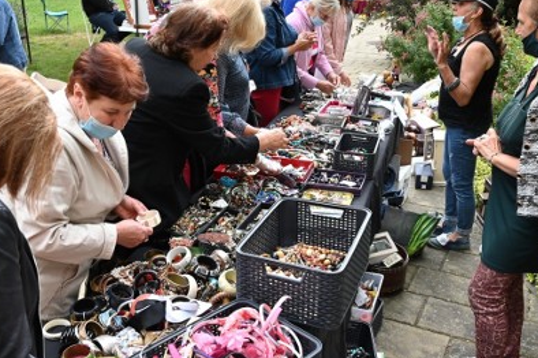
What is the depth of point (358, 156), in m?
3.44
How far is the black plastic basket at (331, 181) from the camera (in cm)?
330.9
